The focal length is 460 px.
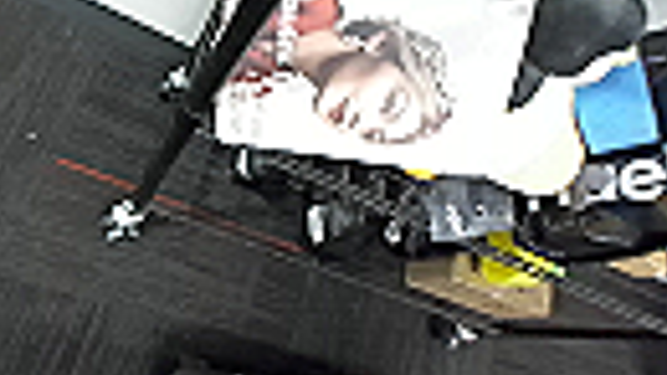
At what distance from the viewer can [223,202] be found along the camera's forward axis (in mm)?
1030

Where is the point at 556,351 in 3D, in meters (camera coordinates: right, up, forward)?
(0.685, -0.508, 1.456)

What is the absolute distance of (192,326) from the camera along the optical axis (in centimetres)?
95.4

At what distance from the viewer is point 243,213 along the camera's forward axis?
1051mm

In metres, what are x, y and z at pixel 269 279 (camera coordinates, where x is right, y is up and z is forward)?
(-0.150, -0.215, 1.055)

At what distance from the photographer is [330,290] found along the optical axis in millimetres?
1128

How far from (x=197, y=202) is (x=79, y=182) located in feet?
0.802

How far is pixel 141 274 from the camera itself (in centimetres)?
92.4

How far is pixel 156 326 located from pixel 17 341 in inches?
9.80

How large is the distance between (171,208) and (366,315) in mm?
550

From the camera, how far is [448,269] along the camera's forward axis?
35.79 inches

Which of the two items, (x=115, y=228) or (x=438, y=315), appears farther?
(x=438, y=315)

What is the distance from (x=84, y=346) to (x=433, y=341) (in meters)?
0.856

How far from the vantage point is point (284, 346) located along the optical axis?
1.046 m

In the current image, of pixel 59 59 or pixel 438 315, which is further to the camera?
pixel 438 315

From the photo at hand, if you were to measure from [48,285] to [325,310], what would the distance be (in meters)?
0.606

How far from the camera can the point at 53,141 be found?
0.891 m

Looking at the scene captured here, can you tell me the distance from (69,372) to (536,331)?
98.4 centimetres

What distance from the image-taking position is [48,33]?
2.929 ft

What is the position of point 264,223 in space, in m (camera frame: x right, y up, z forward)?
(-0.165, -0.085, 1.075)

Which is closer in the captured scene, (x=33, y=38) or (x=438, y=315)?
(x=33, y=38)
